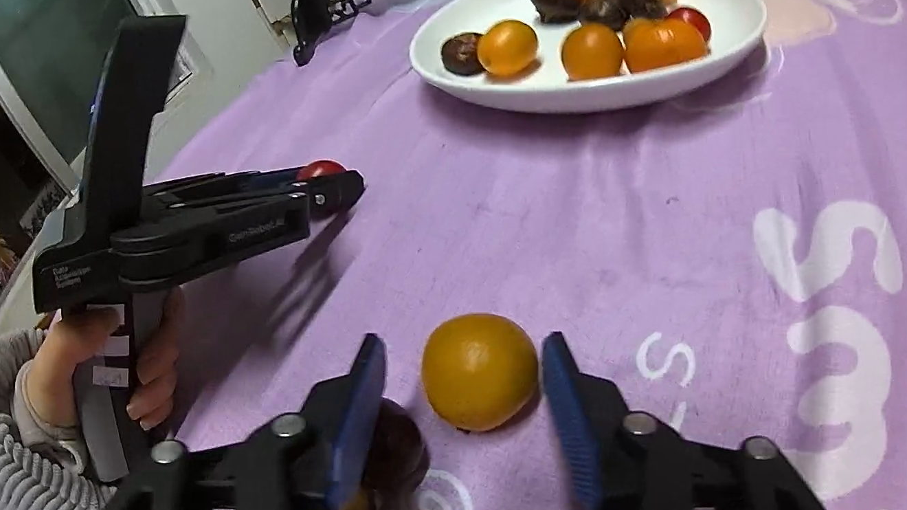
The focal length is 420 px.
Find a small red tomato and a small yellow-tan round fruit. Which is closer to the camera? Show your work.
Small red tomato: at (694, 13), depth ≈ 20.2 cm
Small yellow-tan round fruit: at (479, 366), depth ≈ 11.5 cm
Compare the depths: 11.5 < 20.2
Closer to the camera: small yellow-tan round fruit
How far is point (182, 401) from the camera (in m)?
0.176
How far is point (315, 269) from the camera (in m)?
0.210
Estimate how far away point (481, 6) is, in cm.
33.8
